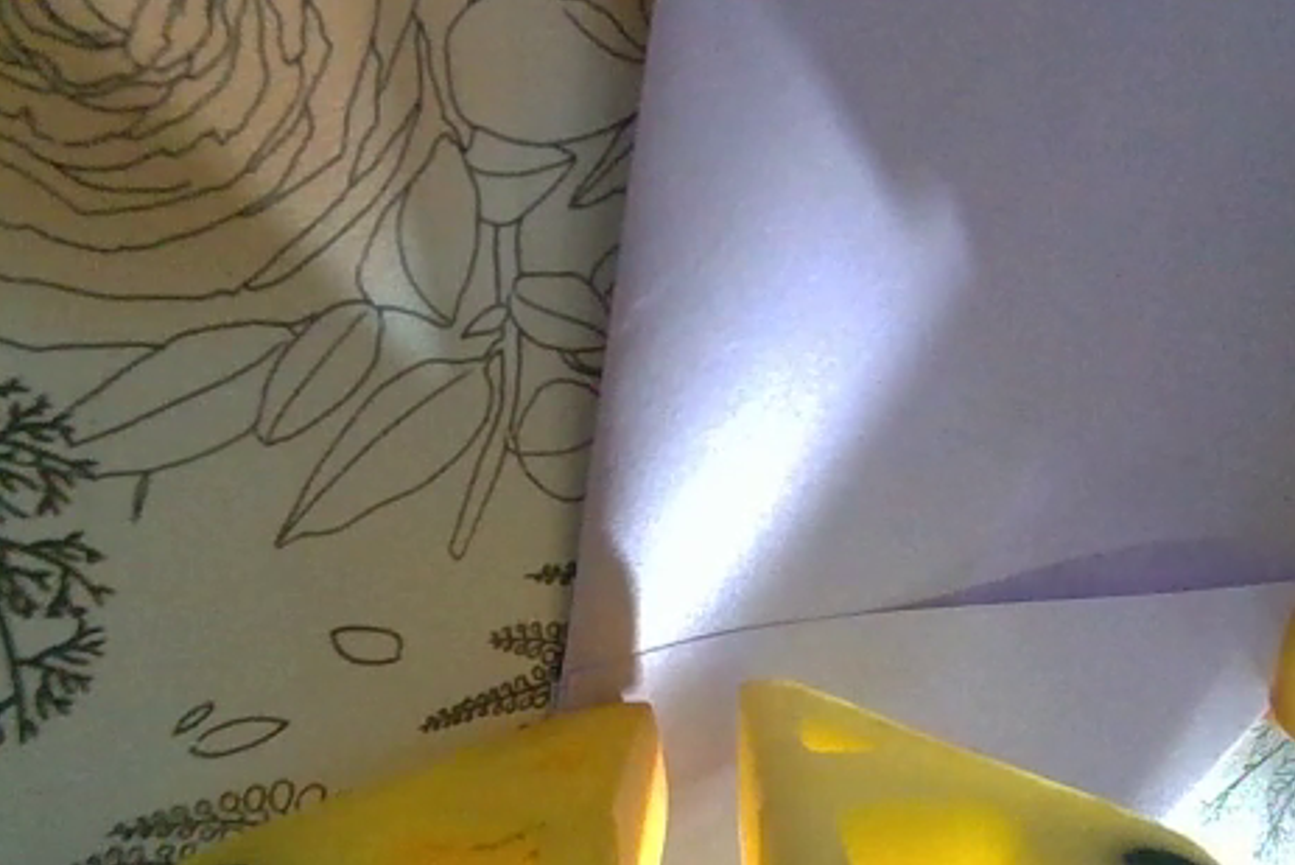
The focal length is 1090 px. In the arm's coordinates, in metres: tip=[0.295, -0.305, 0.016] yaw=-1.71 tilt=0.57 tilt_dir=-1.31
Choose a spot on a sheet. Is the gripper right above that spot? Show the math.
Sheet: at (1022, 172)
Where the gripper would land: (678, 730)
Gap right in the image ≈ 0.035 m
Gap up in the image ≈ 0.046 m
Image right, in the arm's axes = (cos(yaw), sin(yaw)) = (cos(-1.71), sin(-1.71)) = (-0.139, -0.990)
Image up, in the arm's axes = (-sin(yaw), cos(yaw)) = (0.990, -0.139)
Move = gap right × image right + gap up × image up = 0.035 × (-0.139, -0.990) + 0.046 × (0.990, -0.139) = (0.041, -0.041) m
Goal = tip + move = (0.295, -0.305) + (0.041, -0.041) = (0.336, -0.346) m
Length of the move = √(0.041² + (-0.041)²) = 0.058 m
Lined up (within 0.02 m)? 0.058 ≥ 0.02, so no
